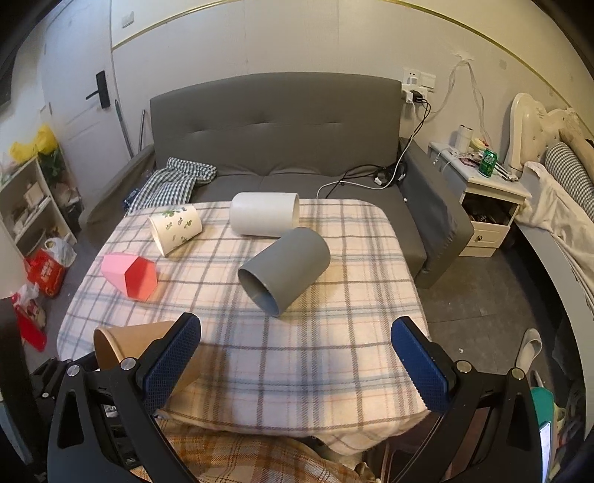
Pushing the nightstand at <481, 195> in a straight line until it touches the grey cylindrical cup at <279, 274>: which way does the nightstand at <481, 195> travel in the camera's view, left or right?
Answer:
left
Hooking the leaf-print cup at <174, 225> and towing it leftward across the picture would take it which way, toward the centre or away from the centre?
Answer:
away from the centre
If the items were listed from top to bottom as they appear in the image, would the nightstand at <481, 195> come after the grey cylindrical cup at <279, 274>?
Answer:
no
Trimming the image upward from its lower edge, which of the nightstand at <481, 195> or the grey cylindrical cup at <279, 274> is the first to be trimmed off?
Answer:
the grey cylindrical cup
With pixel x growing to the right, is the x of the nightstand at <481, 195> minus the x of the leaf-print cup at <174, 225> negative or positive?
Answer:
positive
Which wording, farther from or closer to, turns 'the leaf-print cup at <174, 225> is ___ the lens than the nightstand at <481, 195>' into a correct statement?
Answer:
closer to
